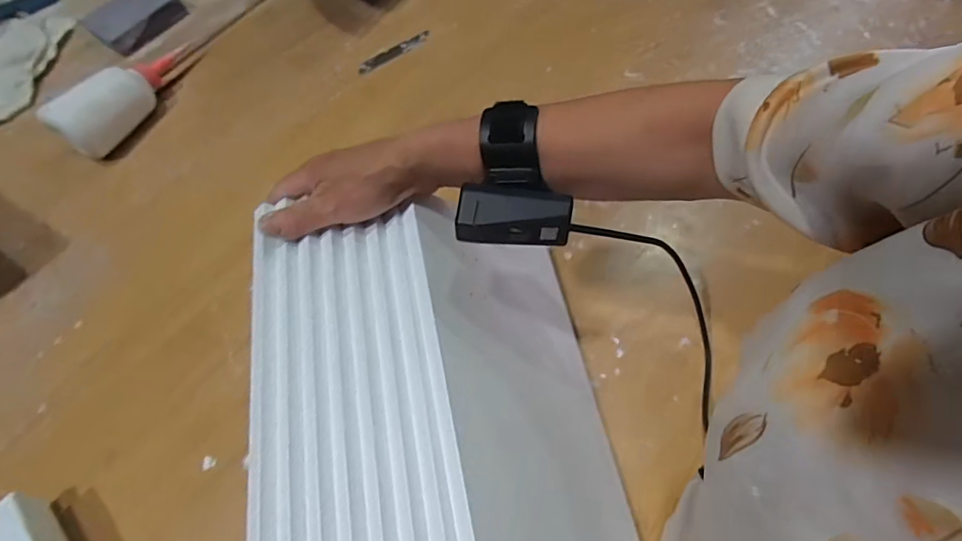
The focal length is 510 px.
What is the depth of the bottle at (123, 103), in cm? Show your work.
Edge pixels: (185, 47), (79, 153)
True size ≈ 16.6 cm
Apparent size = √((185 - 79)² + (153 - 47)²) = 150 px
Depth = focal length × true size / apparent size = 510 × 16.6 / 150 = 56.4 cm
